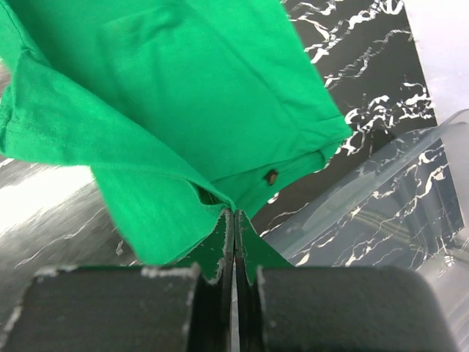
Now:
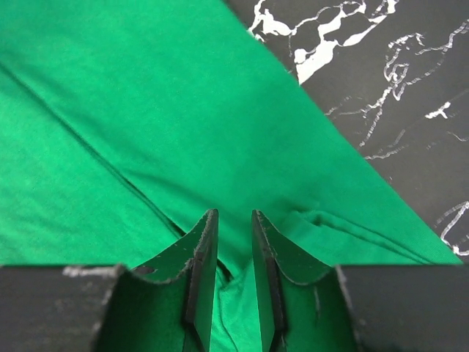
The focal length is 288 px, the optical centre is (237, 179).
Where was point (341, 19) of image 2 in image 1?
out of view
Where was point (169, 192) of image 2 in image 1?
out of view
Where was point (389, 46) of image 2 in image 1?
out of view
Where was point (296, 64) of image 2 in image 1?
out of view
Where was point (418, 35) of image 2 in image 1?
out of view
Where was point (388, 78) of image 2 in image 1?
out of view
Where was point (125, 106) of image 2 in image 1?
out of view
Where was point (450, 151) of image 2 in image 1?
out of view
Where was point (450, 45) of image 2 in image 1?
out of view
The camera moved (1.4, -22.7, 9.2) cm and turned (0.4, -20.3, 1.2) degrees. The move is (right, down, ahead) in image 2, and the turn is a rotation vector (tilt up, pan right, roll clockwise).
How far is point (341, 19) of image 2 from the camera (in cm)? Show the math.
Same point in image 1: out of view, so can't triangulate
Estimated depth ≈ 16.6 cm
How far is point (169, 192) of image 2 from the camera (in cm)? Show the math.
Same point in image 1: out of view, so can't triangulate
Estimated depth ≈ 18.6 cm
